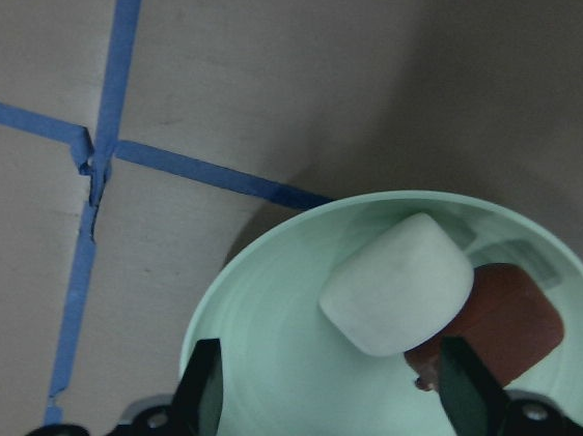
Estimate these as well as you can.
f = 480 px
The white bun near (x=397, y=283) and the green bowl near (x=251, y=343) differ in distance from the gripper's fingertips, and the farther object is the green bowl.
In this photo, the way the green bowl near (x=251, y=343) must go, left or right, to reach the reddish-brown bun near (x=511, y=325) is right.
